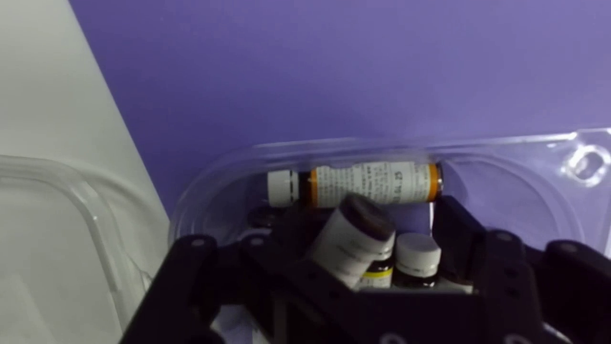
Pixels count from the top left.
- pixel [543, 57] camera distance: 160 mm
- the white-capped bottle at pixel [418, 253] distance to camera: 166 mm
